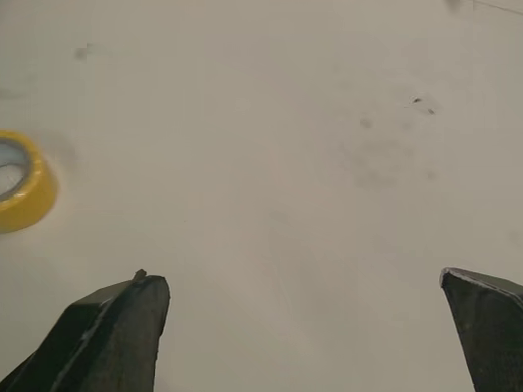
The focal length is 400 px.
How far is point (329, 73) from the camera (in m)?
0.258
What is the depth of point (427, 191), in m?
0.226
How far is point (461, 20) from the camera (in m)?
0.286
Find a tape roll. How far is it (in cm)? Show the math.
Pixel: (6, 180)
Opposite edges: (8, 131), (8, 231)
Span in the image = 231 − 131 = 100 px
Real span ≈ 4.8 cm
Depth = focal length × real span ÷ span in the image = 400 × 4.8 ÷ 100 = 19.2 cm
